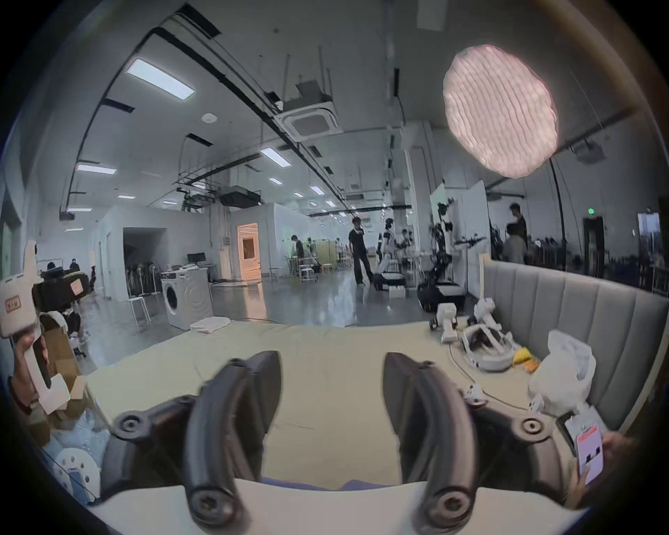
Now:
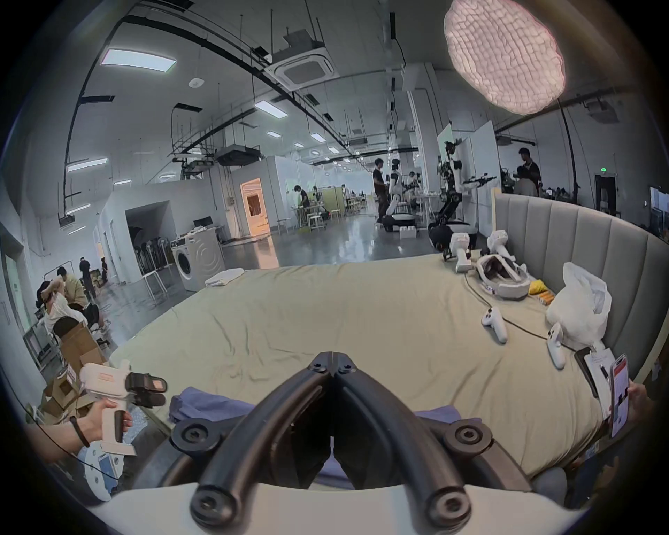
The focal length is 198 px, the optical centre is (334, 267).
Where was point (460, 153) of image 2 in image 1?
[451, 213]
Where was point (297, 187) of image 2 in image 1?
[294, 237]
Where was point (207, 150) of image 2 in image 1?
[211, 187]
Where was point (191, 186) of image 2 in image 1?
[191, 219]
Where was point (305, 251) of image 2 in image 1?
[294, 302]
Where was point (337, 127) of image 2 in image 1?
[336, 181]
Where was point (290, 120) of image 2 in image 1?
[292, 170]
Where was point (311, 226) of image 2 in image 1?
[302, 278]
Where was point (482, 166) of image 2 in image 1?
[472, 224]
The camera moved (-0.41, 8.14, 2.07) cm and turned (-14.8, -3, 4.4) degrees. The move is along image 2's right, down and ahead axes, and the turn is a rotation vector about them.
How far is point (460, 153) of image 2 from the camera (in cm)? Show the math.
Same point in image 1: (451, 213)
Lens distortion: too large to triangulate
Depth by eye: about 299.8 cm
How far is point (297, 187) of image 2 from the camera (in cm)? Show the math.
Same point in image 1: (294, 237)
Lens distortion: small
With the camera's turn undone = (294, 237) rotated by (14.8, 3, -4.4) degrees = (298, 185)
Parallax in y = 185 - 187 = -2 px, too small to triangulate
Depth by eye: about 683.3 cm
